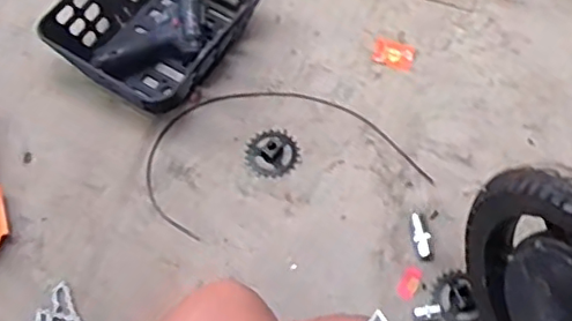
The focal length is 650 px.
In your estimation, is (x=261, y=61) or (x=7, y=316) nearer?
(x=7, y=316)

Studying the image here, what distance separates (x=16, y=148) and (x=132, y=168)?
0.184 m

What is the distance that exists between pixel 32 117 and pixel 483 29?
2.677ft

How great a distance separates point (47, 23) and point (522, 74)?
0.822 m

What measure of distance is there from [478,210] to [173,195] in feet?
1.545

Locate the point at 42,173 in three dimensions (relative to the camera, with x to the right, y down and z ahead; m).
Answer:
(-0.383, 0.020, 1.042)

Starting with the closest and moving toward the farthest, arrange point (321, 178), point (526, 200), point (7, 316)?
point (526, 200) < point (7, 316) < point (321, 178)

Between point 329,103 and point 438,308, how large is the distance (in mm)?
384

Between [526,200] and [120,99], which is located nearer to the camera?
[526,200]

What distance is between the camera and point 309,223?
1020 mm

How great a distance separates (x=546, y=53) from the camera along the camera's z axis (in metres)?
1.188

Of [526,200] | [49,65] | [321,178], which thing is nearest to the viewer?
[526,200]

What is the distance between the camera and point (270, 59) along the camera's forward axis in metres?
1.152

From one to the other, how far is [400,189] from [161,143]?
396mm

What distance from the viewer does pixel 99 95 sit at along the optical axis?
3.640 ft

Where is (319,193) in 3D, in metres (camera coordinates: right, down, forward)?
(0.054, 0.052, 1.042)

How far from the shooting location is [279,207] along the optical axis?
1028 millimetres

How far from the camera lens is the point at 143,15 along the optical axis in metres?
1.205

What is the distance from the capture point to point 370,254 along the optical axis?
39.18 inches

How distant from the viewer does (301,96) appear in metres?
1.126

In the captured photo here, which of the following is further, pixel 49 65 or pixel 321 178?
pixel 49 65

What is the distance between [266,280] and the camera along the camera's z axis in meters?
0.975

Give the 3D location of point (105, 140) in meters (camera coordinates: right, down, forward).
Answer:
(-0.292, -0.033, 1.070)
